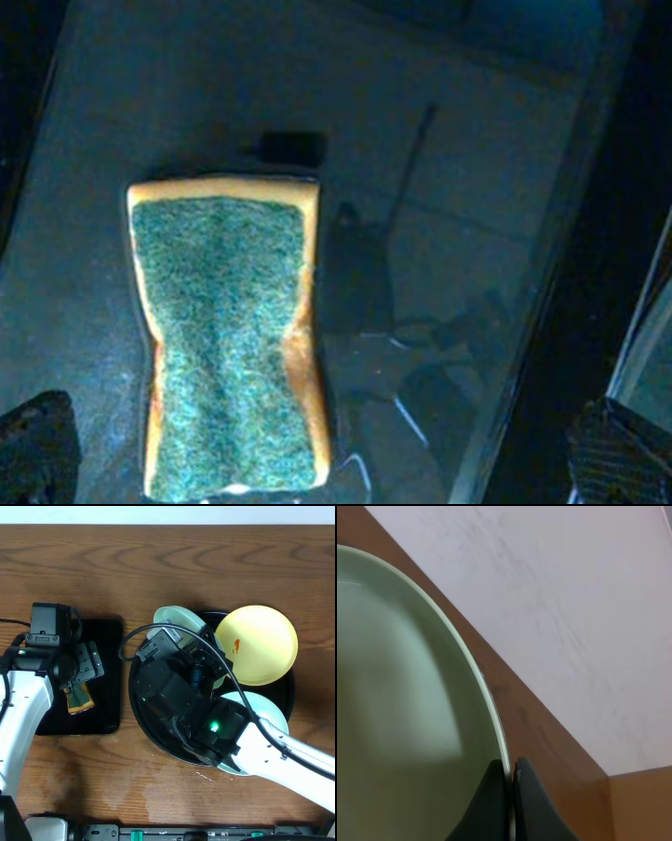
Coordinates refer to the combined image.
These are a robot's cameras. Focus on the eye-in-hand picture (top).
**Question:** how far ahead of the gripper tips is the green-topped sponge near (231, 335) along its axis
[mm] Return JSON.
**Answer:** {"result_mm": 64}

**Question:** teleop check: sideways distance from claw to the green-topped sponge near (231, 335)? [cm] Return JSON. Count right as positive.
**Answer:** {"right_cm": -2.6}

